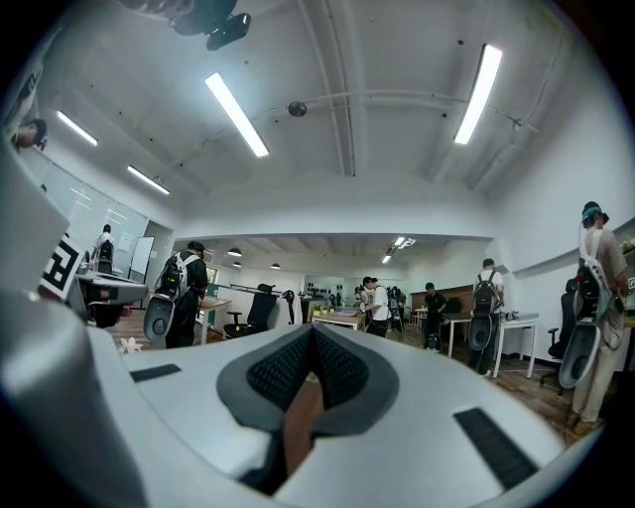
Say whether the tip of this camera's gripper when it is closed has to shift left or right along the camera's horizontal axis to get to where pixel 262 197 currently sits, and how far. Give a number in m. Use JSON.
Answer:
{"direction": "left", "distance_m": 1.192}

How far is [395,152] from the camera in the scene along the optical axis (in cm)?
216.3

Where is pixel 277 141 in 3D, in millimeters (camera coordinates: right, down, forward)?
(-699, -2018, 2351)

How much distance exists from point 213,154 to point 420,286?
7.324 m

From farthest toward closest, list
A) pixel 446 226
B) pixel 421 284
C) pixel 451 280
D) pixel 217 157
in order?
pixel 421 284 → pixel 451 280 → pixel 217 157 → pixel 446 226

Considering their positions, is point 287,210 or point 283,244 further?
point 283,244

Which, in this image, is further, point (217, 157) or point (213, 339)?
point (217, 157)

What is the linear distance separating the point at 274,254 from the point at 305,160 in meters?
3.858

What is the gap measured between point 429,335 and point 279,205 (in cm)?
413.9

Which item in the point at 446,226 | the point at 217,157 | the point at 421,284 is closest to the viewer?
the point at 446,226

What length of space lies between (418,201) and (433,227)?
53.5 cm

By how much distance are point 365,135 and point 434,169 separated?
1.427 meters

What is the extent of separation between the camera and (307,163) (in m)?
2.812

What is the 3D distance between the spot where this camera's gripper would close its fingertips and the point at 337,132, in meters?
2.620

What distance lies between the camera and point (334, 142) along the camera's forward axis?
88.61 inches

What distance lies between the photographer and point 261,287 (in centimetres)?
239.6

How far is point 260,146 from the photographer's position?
1662 millimetres

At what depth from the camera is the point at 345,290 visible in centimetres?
503.7

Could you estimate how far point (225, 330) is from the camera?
5.873ft

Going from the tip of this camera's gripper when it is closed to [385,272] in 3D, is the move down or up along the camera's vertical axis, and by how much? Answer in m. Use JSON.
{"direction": "down", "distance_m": 0.738}

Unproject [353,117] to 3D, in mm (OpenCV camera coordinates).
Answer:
(533, -1857, 1638)

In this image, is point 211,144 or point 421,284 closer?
point 211,144

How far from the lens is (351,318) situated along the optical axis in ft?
7.664

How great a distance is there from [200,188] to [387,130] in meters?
4.828

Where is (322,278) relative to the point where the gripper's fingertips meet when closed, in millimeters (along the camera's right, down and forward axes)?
(277, 921, 5166)

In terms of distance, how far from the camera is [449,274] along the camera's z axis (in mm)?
3494

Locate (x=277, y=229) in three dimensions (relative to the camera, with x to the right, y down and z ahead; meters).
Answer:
(-0.741, -0.416, 2.849)
